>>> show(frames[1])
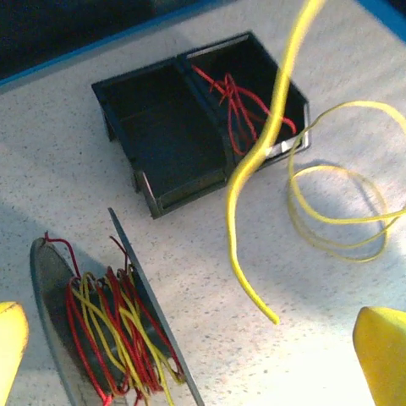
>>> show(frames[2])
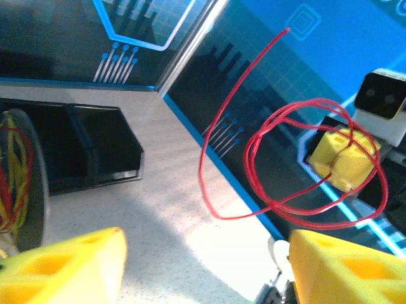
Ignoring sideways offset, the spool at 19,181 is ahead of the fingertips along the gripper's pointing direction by 169mm.
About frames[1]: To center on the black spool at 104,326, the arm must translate left.
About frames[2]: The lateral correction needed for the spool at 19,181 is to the left.
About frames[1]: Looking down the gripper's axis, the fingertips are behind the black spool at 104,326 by 104mm.
